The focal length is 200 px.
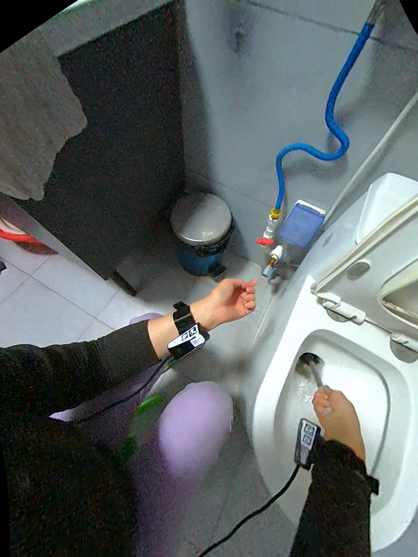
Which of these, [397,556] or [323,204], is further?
[397,556]

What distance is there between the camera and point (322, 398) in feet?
1.411

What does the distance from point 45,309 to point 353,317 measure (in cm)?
127.3

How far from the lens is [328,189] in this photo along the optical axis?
1.770 feet

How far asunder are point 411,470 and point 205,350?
625 millimetres

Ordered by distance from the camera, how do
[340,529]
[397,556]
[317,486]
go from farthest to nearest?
[397,556]
[317,486]
[340,529]

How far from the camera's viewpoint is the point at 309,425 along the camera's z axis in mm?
360

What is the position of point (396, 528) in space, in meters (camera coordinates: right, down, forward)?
(0.351, 0.470, 0.373)

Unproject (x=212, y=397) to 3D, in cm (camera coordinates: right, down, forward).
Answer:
(0.7, 26.4, 44.2)

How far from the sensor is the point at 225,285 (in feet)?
1.285

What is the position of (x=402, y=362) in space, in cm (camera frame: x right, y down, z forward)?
(46.9, 20.4, 48.3)

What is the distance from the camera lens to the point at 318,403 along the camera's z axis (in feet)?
1.408

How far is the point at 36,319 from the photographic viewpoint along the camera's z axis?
98.7 centimetres

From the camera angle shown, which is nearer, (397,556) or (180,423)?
(180,423)

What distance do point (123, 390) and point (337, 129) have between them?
2.254 feet

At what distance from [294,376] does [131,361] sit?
53.8cm

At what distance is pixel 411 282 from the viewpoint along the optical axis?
1.073 feet

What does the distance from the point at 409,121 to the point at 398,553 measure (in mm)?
1601

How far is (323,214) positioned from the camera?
0.598m

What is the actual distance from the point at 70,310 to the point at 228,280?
0.947 meters

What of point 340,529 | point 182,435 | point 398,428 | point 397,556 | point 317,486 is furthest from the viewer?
point 397,556

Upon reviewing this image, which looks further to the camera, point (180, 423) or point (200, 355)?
point (200, 355)

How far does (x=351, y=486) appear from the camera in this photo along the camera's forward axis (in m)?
0.292
